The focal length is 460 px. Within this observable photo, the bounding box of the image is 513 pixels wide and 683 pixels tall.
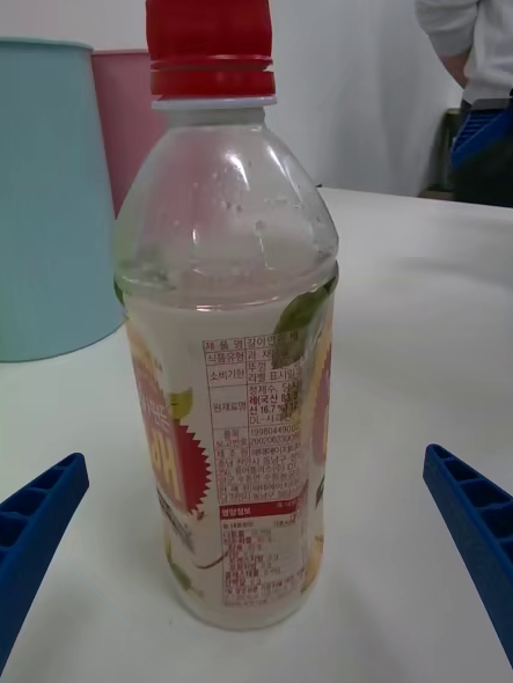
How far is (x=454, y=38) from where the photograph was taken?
2.825 ft

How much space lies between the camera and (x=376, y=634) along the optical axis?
0.176 meters

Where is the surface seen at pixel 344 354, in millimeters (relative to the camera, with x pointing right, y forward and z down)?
(71, 364, 11)

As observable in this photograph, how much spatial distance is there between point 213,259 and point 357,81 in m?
1.059

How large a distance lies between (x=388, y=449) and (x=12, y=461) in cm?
22.2

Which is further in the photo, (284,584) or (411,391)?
(411,391)

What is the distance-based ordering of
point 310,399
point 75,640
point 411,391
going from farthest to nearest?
point 411,391
point 75,640
point 310,399

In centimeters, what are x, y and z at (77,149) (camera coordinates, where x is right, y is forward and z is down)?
(-13.1, 32.8, -14.0)

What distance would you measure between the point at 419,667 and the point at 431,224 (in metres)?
0.631

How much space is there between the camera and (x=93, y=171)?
1.140ft

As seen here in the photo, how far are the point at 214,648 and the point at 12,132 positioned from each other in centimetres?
31.5

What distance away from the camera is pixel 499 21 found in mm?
790

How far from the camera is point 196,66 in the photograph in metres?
0.103

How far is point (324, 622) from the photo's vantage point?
18.2cm

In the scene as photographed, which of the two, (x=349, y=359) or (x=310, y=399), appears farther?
(x=349, y=359)

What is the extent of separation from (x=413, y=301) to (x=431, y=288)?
0.039 meters

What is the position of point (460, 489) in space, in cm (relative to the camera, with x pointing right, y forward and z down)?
(5.6, 12.5, 4.1)

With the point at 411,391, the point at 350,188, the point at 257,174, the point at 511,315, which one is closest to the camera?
the point at 257,174

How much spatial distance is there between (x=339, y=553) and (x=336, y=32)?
3.200ft

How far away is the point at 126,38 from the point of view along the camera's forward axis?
0.563 m

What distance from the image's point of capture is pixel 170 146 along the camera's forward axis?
0.114 m

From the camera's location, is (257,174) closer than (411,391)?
Yes

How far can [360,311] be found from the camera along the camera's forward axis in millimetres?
432
